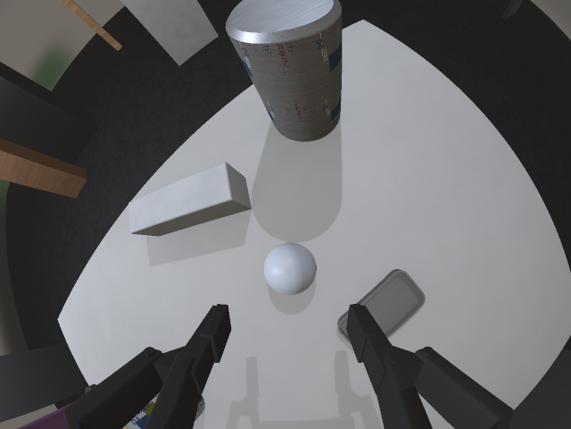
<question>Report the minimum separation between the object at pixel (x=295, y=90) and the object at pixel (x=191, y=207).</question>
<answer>0.05 m</answer>
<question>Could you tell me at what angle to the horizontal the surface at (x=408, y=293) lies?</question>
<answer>0°</answer>
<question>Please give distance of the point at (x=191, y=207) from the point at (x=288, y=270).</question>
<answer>0.09 m</answer>
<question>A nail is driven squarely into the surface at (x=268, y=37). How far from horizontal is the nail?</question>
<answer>45°</answer>
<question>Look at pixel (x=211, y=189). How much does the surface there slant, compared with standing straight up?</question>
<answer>90°</answer>
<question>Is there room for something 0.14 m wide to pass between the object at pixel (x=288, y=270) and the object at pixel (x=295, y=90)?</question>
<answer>no</answer>
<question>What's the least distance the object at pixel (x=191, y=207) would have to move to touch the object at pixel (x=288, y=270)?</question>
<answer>0.04 m</answer>
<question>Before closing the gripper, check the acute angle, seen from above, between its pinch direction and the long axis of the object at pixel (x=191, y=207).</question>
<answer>13°</answer>
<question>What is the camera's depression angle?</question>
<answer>77°</answer>
